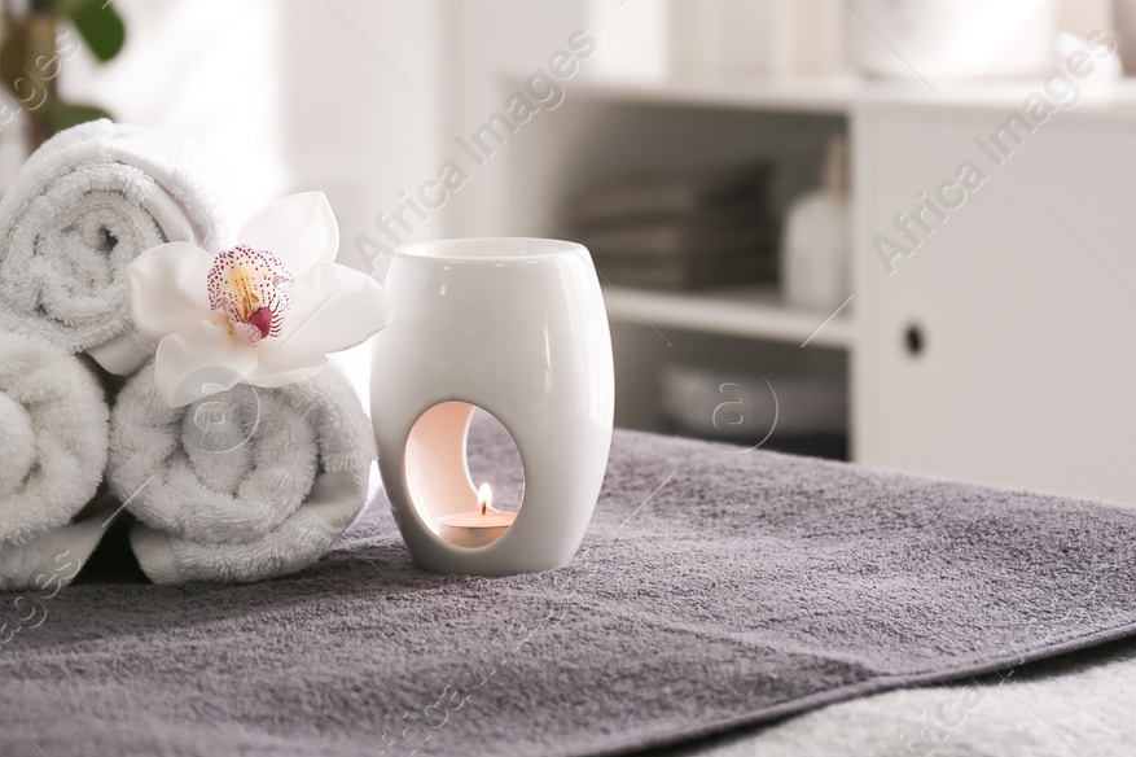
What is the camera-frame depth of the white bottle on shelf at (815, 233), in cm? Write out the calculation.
Edges: (831, 138), (830, 311)
Physical size across the view ≈ 19.0 cm
Apparent size = √((831 - 830)² + (311 - 138)²) = 173 px
Focal length ≈ 1910 px
Distance = focal length × physical size / apparent size = 1910 × 19.0 / 173 = 209.8 cm
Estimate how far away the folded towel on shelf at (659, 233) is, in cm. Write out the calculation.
Edges: (570, 234), (772, 214)
Physical size across the view ≈ 23.5 cm
Apparent size = √((772 - 570)² + (234 - 214)²) = 203 px
Distance = focal length × physical size / apparent size = 1910 × 23.5 / 203 = 221.1 cm
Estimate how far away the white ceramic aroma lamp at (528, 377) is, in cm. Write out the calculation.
Edges: (490, 238), (490, 577)
Physical size across the view ≈ 14.3 cm
Apparent size = 577 - 238 = 339 px
Distance = focal length × physical size / apparent size = 1910 × 14.3 / 339 = 80.6 cm
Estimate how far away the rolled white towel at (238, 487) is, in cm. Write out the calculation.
Edges: (105, 472), (370, 472)
Physical size across the view ≈ 11.3 cm
Apparent size = 370 - 105 = 265 px
Distance = focal length × physical size / apparent size = 1910 × 11.3 / 265 = 81.4 cm
